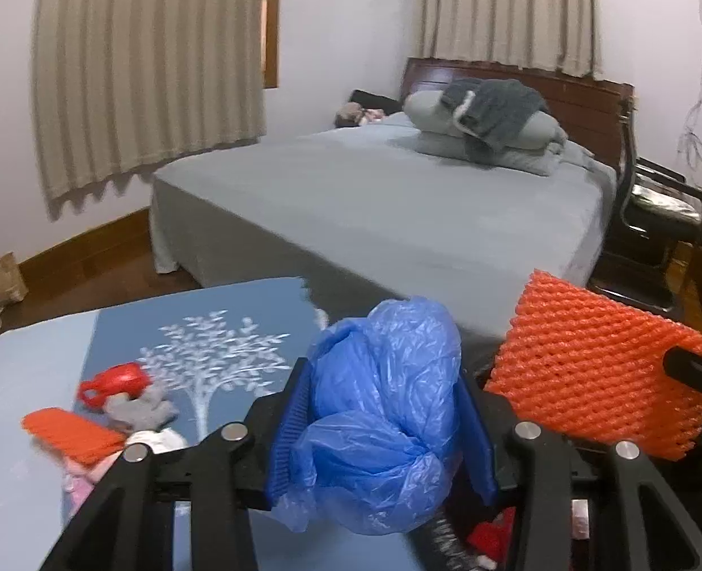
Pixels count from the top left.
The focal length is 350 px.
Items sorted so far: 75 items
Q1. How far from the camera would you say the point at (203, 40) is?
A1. It's about 1.60 m away.

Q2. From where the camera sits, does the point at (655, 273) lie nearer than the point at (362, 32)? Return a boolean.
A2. true

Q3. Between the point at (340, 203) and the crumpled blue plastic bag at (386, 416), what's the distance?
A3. I get 0.86 m.

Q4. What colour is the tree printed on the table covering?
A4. White

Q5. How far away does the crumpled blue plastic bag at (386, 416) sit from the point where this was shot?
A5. 0.09 m from the camera.

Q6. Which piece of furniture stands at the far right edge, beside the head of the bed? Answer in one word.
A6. Chair

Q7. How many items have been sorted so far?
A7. So far, 75 items have been sorted.

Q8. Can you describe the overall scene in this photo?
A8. A gripper holds a crumpled plastic bag above a table with a tree design, where a small pile of assorted items lies to the left. An orange, bumpy-textured piece is held up on the right. Behind the table is a bedroom with a large bed, curtains and a chair.

